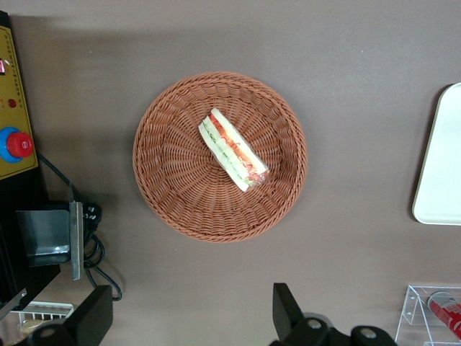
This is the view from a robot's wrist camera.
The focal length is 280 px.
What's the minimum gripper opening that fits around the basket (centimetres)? 29.2 cm.
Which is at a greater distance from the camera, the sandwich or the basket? The basket.
